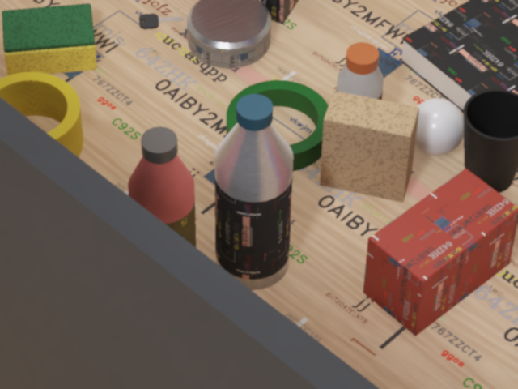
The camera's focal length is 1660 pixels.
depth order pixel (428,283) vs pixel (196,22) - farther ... pixel (196,22)
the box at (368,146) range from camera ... 1.51 m
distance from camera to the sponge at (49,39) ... 1.64 m
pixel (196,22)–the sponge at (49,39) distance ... 0.15 m
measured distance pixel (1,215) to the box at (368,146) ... 0.64 m
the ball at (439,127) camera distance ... 1.55 m
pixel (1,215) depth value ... 0.92 m
